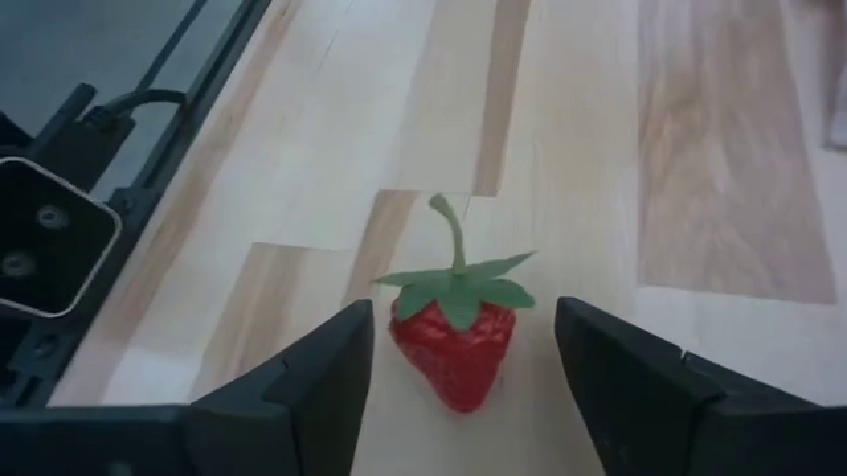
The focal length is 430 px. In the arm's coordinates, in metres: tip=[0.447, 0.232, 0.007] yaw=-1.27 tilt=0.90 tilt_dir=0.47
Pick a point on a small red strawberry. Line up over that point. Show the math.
Small red strawberry: at (454, 341)
Spot straight below the gripper: (467, 313)
Gap right in the picture ≈ -0.001 m
Gap up in the picture ≈ -0.011 m
Picture right, in the arm's axes = (cos(yaw), sin(yaw)) = (cos(-1.27), sin(-1.27)) = (0.296, -0.955)
Picture up, in the arm's axes = (-sin(yaw), cos(yaw)) = (0.955, 0.296)
Move = gap right × picture right + gap up × picture up = -0.001 × (0.296, -0.955) + (-0.011) × (0.955, 0.296) = (-0.011, -0.002) m
Goal = tip + move = (0.447, 0.232) + (-0.011, -0.002) = (0.436, 0.230) m
Distance to move = √((-0.011)² + (-0.002)²) = 0.011 m
Lined up already (within 0.02 m)? 0.011 < 0.02, so yes
